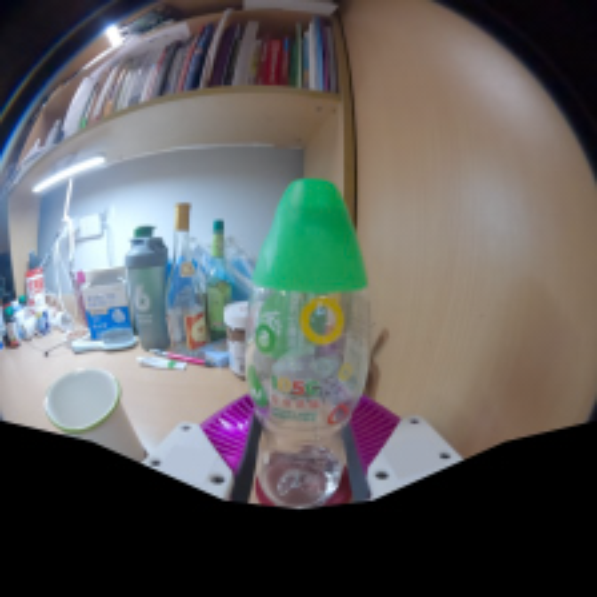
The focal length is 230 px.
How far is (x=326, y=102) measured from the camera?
27.8 cm

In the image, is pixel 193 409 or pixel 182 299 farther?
pixel 182 299

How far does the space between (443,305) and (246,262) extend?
1.129ft

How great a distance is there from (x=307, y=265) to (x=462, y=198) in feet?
0.49

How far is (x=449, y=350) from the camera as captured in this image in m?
0.16

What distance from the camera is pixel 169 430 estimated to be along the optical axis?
0.676ft

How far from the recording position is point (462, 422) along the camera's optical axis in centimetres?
13.4

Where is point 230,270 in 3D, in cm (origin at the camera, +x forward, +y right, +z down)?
(43.5, -13.2, -5.2)

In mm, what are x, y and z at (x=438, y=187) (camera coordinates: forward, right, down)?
(161, 123, -96)

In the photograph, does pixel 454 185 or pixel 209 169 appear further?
pixel 209 169

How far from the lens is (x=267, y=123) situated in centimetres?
37.0

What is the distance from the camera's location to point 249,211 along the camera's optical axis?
25.42 inches

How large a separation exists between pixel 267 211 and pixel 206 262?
31.5 cm

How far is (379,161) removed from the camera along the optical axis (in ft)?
0.80

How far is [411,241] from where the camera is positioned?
209 mm

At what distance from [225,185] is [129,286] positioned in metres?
0.42

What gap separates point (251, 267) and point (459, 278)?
352mm

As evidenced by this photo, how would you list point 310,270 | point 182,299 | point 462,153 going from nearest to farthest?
point 310,270
point 462,153
point 182,299

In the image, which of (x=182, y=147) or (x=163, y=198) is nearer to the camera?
(x=182, y=147)

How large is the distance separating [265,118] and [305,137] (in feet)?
0.42

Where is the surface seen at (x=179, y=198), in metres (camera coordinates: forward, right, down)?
(0.584, -0.354, -0.295)

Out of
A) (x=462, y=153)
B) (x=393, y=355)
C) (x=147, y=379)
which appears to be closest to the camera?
(x=462, y=153)

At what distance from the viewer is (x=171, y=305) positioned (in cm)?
37.3
